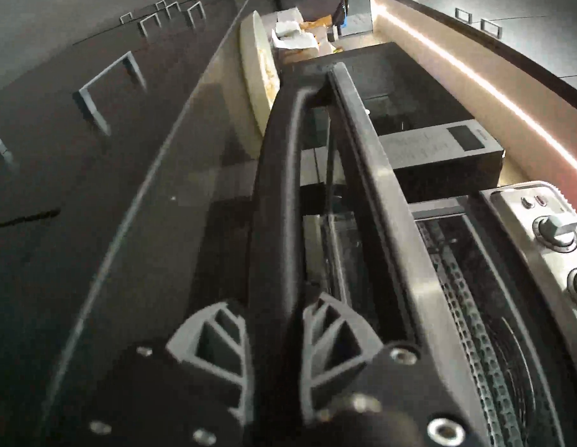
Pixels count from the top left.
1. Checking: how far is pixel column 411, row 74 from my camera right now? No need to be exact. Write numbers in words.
Fifty-eight centimetres.
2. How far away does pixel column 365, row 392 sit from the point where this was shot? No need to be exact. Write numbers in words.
Six centimetres.
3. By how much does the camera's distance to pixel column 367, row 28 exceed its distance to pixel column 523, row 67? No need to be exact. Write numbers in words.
One hundred fifty-two centimetres.
